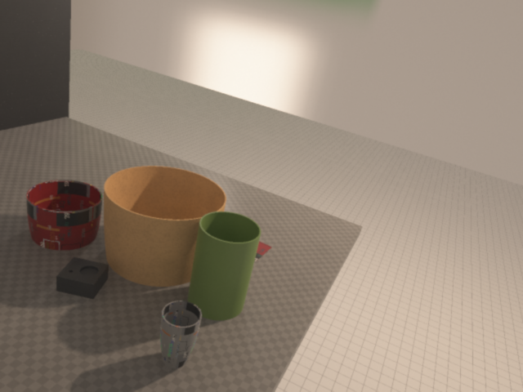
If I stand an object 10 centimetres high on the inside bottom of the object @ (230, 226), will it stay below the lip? yep
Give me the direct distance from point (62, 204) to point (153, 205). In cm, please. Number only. 20
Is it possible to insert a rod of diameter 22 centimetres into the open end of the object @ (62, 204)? nope
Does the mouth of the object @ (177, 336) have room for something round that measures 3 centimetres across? yep
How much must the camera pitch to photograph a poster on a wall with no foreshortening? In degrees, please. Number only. 25
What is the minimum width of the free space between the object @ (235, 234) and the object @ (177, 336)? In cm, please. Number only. 9
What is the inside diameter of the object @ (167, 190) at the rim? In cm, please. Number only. 24
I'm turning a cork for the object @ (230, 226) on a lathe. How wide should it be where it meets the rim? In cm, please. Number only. 11
